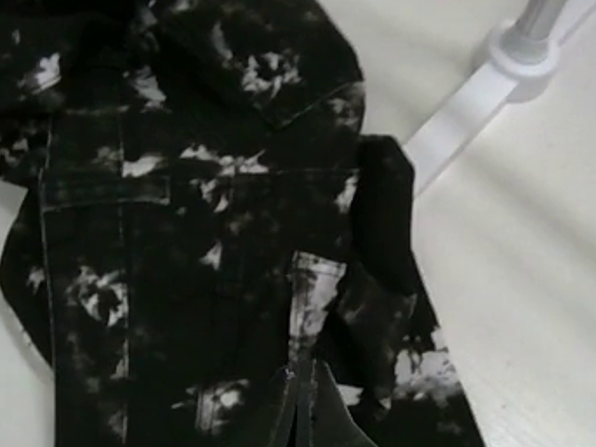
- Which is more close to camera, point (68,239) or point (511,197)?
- I'd say point (68,239).
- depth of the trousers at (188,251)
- Depth: 35 centimetres.
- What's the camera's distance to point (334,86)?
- Its depth is about 41 centimetres.
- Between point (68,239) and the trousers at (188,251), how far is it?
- ~6 centimetres
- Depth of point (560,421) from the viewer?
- Maybe 39 centimetres.
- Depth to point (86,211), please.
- Close to 35 centimetres.
